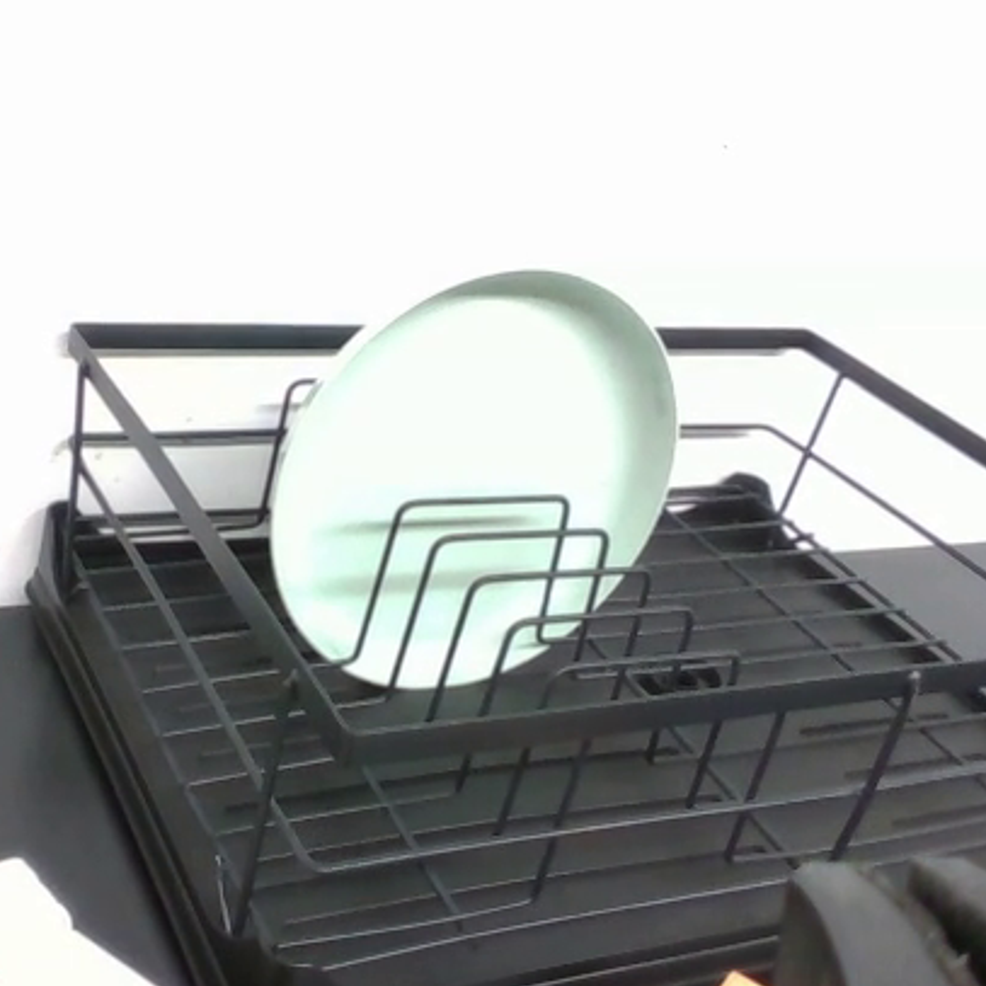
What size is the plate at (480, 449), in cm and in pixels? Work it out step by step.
True span ≈ 19.6 cm
Edges: (331, 660), (613, 293)
Apparent span = sqrt((613 - 331)^2 + (660 - 293)^2) = 463 px
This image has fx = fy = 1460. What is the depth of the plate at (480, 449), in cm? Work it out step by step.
Depth = focal length * true span / apparent span = 1460 * 19.6 / 463 = 61.8 cm
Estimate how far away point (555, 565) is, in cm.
67.5
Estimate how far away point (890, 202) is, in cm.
78.5
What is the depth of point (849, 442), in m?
0.878
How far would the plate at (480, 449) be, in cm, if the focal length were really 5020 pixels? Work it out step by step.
Depth = focal length * true span / apparent span = 5020 * 19.6 / 463 = 212.5 cm
